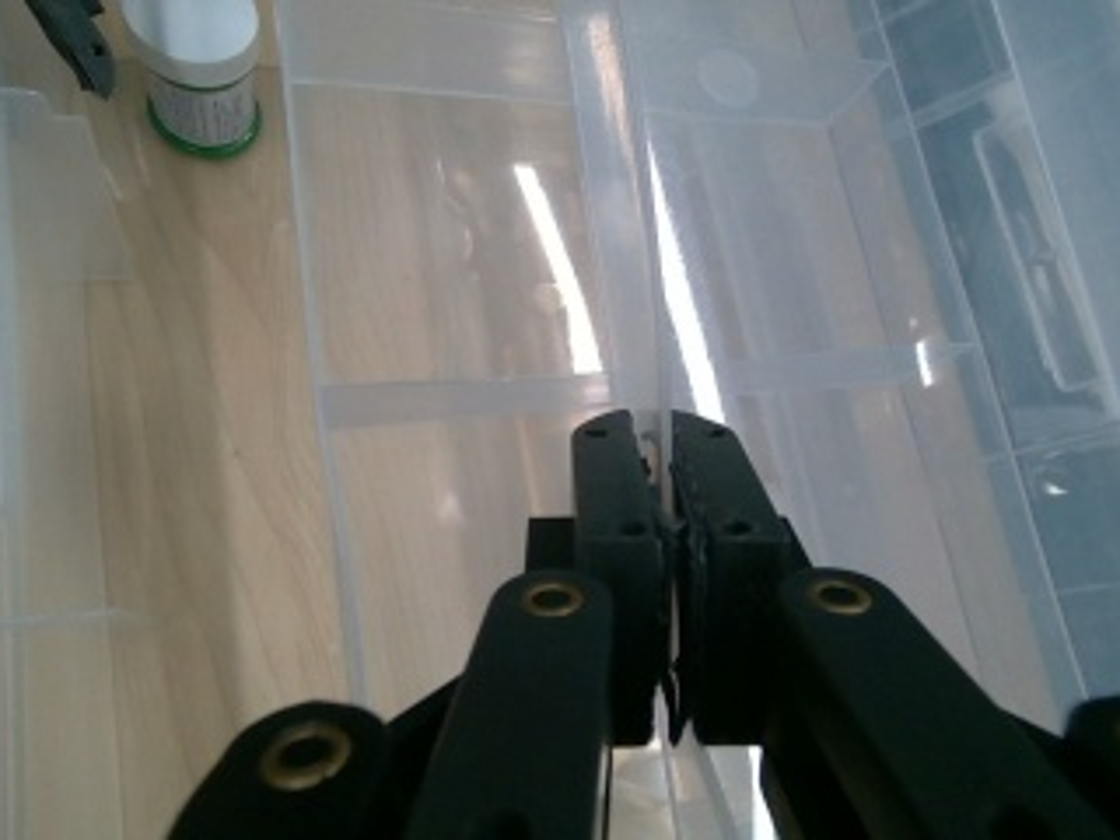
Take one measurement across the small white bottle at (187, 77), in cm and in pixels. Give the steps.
True span ≈ 3.8 cm
Edge pixels: (147, 79), (252, 76)
Span in pixels = √((252 − 147)² + (79 − 76)²) = 105 px
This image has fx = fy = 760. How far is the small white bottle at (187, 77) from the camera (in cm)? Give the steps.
Distance = focal length × true span / span in pixels = 760 × 3.8 / 105 = 27.5 cm
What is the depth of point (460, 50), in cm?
34.5
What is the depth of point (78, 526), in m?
0.24
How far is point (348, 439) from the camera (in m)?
0.28
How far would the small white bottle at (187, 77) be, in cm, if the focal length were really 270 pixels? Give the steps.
Distance = focal length × true span / span in pixels = 270 × 3.8 / 105 = 9.8 cm
